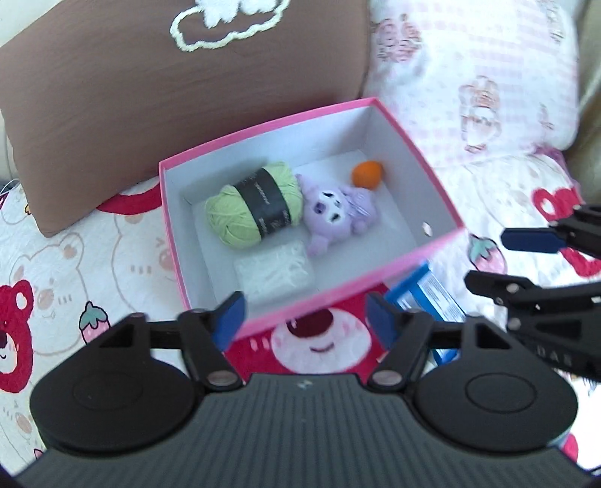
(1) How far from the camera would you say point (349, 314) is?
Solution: 325 millimeters or so.
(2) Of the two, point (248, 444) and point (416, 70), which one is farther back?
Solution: Point (416, 70) is farther.
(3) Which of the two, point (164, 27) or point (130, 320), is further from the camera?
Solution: The farther one is point (164, 27).
